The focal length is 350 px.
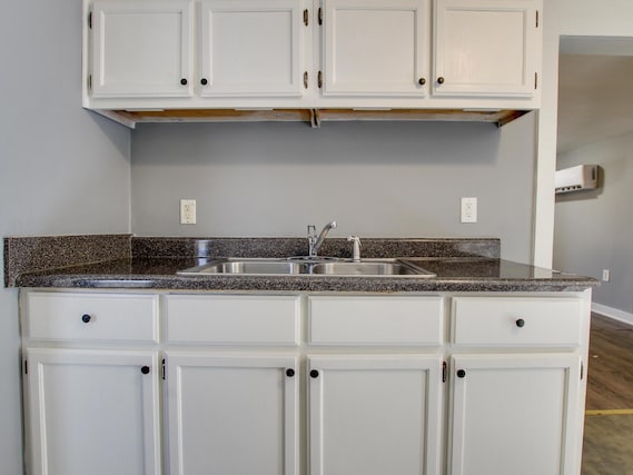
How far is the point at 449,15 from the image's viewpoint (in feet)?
4.16

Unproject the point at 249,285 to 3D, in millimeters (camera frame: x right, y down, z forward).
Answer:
(-193, 139, 1020)

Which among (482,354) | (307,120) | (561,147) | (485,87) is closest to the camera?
(482,354)

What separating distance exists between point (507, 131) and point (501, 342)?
1.02m

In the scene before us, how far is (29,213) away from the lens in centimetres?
114

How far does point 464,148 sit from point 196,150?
4.08 feet

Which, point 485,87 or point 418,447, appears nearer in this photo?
point 418,447

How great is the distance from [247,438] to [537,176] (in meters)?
1.58

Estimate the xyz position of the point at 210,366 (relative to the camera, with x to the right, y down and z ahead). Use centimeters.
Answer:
(-31, 38, 105)

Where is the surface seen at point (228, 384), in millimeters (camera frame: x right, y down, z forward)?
(-261, 439, 1048)

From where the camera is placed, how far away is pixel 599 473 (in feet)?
4.51

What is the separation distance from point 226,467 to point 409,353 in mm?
652

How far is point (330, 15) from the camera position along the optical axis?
1276mm

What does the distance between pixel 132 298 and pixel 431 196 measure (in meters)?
1.26

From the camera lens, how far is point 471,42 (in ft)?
4.18

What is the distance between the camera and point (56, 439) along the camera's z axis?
3.60 feet

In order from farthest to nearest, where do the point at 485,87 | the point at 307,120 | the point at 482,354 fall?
the point at 307,120 > the point at 485,87 > the point at 482,354

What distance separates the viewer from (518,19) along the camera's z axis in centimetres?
127

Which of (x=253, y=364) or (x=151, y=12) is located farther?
(x=151, y=12)

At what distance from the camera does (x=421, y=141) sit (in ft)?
5.20

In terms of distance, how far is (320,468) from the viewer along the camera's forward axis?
3.42 ft

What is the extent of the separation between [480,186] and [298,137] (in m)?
0.87

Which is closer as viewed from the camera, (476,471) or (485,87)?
(476,471)
